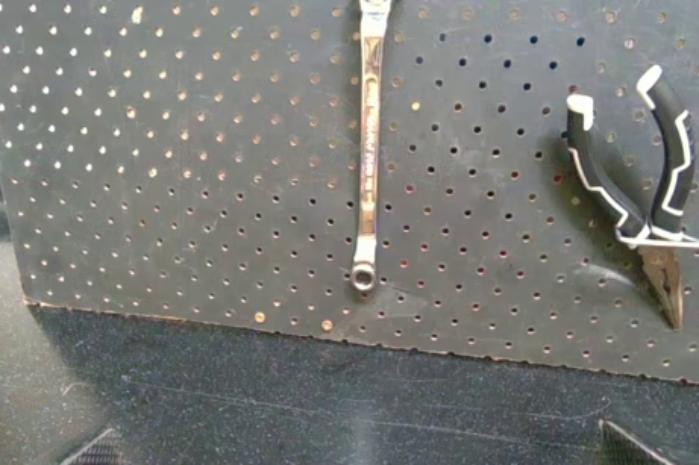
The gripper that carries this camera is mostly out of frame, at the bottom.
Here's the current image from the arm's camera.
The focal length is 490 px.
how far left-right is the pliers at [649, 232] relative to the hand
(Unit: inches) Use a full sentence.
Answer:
The lateral offset of the pliers at [649, 232] from the gripper fingertips is 6.6 inches right.
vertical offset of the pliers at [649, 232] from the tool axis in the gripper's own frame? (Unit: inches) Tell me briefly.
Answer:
Move the gripper 1.3 inches down.
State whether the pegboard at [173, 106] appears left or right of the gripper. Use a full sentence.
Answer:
To reach the pegboard at [173, 106], the hand has to go left.
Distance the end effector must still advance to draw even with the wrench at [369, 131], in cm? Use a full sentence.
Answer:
The axial distance from the jaws to the wrench at [369, 131] is 24.4 centimetres.
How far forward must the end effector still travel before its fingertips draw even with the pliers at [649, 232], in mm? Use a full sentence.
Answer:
Only counting the approach direction, the pliers at [649, 232] is forward of the fingertip plane by 212 millimetres.
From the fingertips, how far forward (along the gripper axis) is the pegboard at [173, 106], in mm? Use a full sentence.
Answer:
In the gripper's forward direction, the gap from the tips to the pegboard at [173, 106] measures 271 millimetres.
